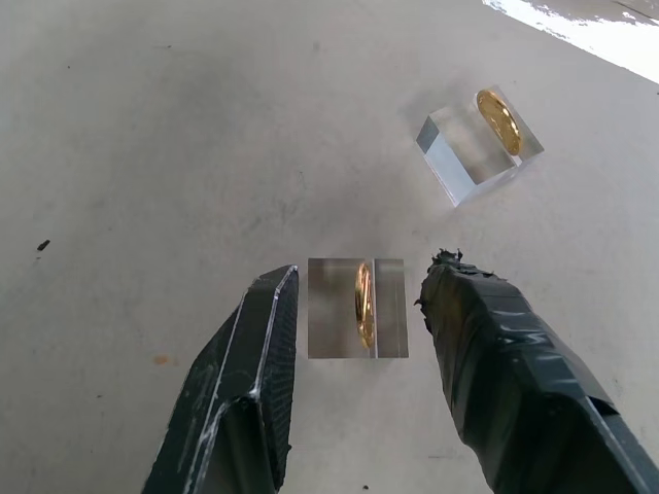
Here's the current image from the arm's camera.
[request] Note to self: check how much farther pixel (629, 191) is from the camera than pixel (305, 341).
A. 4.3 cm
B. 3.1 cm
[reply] B
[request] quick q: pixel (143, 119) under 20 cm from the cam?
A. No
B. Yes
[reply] B
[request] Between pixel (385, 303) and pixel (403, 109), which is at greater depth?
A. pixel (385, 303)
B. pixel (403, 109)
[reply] B
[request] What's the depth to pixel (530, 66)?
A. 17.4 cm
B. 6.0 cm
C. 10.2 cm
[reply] A
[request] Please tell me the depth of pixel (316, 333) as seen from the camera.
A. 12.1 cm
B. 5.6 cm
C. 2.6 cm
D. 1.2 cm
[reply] A
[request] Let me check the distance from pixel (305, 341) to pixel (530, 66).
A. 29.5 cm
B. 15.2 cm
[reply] B
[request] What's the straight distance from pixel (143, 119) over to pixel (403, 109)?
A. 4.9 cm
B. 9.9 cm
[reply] B
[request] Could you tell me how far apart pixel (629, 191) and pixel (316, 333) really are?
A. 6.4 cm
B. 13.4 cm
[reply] B
